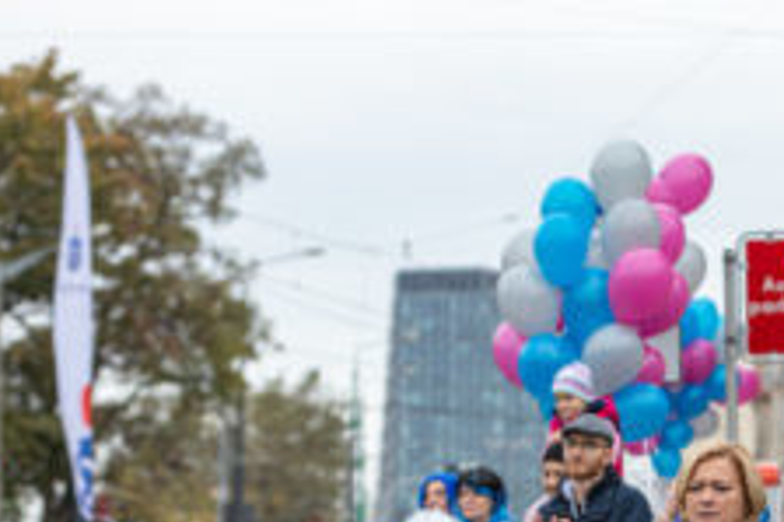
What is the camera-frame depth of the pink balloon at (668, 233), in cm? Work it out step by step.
Edges: (668, 205), (674, 262)
Real size across the line of sight ≈ 32.6 cm
Size in the image = √((674 − 668)² + (262 − 205)²) = 57 px
Focal length ≈ 2580 px
Depth = focal length × real size / size in the image = 2580 × 32.6 / 57 = 1475.6 cm
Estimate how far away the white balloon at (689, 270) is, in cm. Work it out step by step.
Edges: (690, 240), (690, 293)
Real size across the line of sight ≈ 31.7 cm
Size in the image = 293 − 240 = 53 px
Depth = focal length × real size / size in the image = 2580 × 31.7 / 53 = 1543.1 cm
